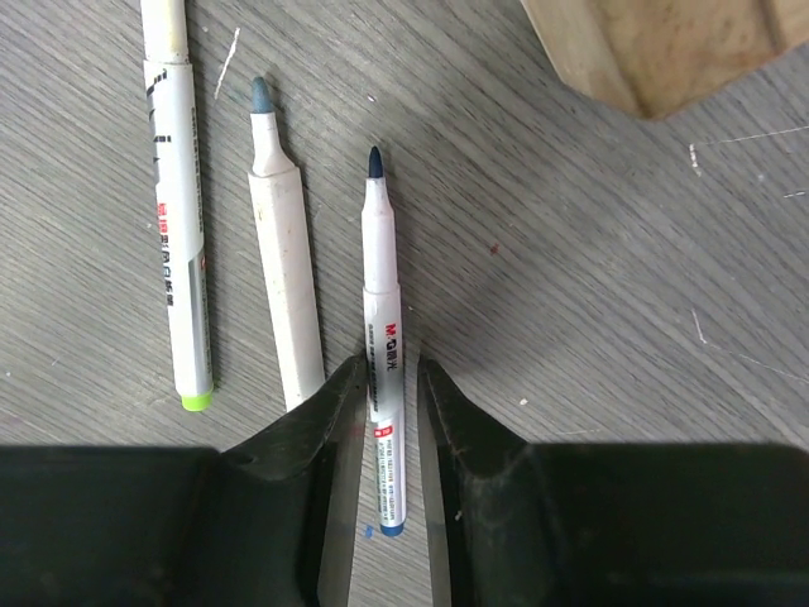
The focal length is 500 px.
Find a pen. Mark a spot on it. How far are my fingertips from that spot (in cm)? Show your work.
Where the fingertips would meet: at (390, 368), depth ~ 14.9 cm
Pen: at (167, 68), depth ~ 10.6 cm
Forward = object depth - fingertip depth = 10.6 - 14.9 = -4.3 cm
Right of the fingertips ~ -4.7 cm
Down from the fingertips ~ -6.9 cm
Total distance = sqrt(forward**2 + right**2 + down**2) = sqrt((-4.3)**2 + (-4.7)**2 + (-6.9)**2) = 9.4 cm
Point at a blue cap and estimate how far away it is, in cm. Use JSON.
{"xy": [392, 531], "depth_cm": 17.6}
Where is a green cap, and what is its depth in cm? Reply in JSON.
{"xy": [192, 404], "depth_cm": 15.3}
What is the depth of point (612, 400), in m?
0.15
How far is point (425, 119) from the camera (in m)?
0.12
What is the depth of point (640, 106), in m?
0.06
